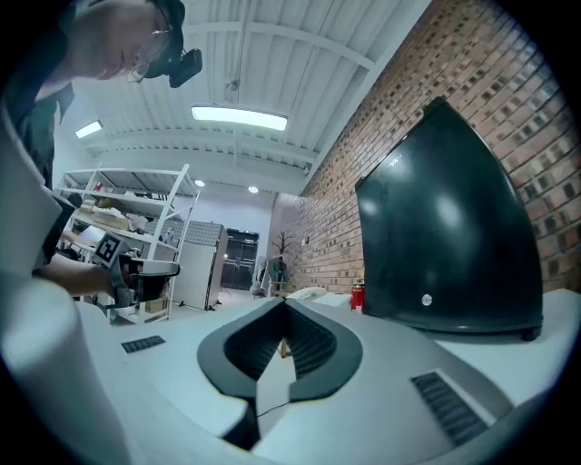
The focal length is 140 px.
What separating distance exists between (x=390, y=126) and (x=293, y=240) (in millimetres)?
2163

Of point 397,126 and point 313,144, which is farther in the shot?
point 313,144

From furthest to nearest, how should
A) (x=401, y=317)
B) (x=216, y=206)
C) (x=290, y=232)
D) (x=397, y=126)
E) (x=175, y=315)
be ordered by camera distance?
(x=216, y=206) → (x=290, y=232) → (x=175, y=315) → (x=397, y=126) → (x=401, y=317)

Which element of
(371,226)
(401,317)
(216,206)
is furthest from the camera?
(216,206)

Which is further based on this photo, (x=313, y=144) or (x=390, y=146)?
(x=313, y=144)

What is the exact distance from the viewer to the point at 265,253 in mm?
5428

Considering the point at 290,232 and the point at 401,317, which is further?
the point at 290,232

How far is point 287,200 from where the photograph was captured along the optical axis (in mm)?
3779

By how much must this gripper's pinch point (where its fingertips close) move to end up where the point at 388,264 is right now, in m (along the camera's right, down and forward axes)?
(0.253, 0.030, 0.194)

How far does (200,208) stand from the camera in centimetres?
489.9

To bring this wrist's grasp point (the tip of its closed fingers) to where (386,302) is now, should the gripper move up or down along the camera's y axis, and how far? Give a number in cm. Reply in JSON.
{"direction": "down", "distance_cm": 12.4}

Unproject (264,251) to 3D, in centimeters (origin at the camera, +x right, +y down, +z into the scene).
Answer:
(-106.2, 77.6, 544.0)

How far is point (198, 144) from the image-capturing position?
199.7cm

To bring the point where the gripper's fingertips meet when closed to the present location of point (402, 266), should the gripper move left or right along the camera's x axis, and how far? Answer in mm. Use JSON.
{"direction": "right", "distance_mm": 262}

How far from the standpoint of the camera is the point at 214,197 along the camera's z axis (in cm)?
510.4

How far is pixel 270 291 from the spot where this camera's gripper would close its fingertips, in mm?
2303

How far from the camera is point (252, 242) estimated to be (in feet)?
19.910

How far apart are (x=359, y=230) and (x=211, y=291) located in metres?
2.935

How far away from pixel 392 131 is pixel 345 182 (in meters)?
0.602

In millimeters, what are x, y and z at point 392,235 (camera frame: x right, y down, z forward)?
(256, 9, 299)

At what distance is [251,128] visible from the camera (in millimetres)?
1777

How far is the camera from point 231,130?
178.9cm

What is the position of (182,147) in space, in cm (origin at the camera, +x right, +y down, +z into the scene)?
(-210.2, -164.4, 200.4)

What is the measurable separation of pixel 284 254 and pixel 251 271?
11.642 feet

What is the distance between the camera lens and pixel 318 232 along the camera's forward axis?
1627 millimetres

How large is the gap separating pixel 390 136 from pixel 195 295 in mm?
3487

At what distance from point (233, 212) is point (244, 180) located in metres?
3.121
